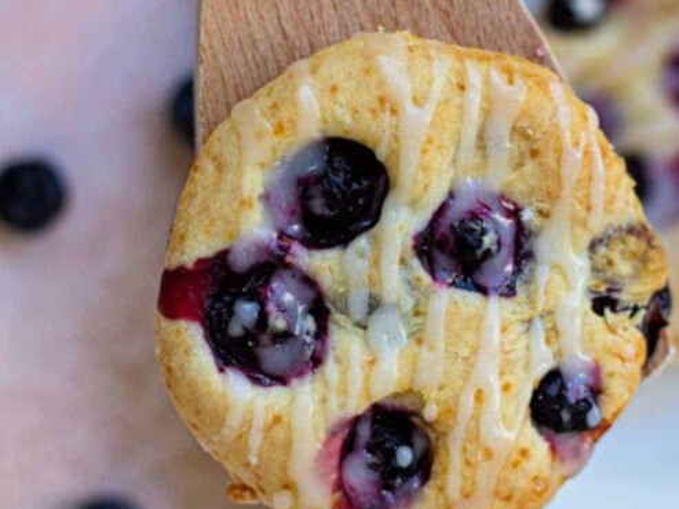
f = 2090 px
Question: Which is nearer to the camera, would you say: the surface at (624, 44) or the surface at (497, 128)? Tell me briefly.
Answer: The surface at (497, 128) is nearer.

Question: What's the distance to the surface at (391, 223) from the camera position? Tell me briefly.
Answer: Roughly 28.4 cm from the viewpoint.

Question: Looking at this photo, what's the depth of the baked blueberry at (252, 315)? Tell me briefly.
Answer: Roughly 27.8 cm.

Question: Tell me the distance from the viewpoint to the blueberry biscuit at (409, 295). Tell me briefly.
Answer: Looks like 28.8 cm.

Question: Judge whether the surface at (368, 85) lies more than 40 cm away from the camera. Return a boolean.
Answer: False

